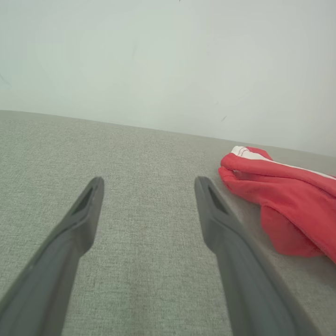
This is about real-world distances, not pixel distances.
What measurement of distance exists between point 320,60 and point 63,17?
0.631m

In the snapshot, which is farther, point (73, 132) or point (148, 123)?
point (148, 123)

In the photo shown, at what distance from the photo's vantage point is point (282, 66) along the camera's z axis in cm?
59.8

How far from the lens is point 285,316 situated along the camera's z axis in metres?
0.054

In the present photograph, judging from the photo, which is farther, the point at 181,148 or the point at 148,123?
the point at 148,123

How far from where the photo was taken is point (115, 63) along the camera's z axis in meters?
0.544

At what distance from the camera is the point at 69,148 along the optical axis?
0.314 metres

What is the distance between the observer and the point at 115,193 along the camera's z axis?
25.2 centimetres

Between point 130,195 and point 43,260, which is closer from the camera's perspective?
point 43,260

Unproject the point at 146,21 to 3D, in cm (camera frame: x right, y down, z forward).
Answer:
(-4.9, -33.2, 51.2)

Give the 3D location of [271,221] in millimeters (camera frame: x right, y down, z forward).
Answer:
(107, 56, 239)

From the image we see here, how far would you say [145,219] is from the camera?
9.04 inches

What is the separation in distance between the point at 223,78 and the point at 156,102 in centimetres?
18.0

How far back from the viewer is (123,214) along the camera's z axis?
22.9cm

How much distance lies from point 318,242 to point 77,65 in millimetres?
577

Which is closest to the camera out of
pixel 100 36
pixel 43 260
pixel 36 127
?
pixel 43 260

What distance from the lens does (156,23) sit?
516mm

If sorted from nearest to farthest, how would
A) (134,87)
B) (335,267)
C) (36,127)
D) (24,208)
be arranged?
(24,208) → (335,267) → (36,127) → (134,87)

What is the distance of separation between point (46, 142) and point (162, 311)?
10.80 inches

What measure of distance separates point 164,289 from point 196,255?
46mm

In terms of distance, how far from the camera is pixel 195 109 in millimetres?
624

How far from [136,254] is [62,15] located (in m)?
0.546

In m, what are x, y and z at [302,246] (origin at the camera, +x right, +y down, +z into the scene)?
(0.131, 0.077, 0.226)
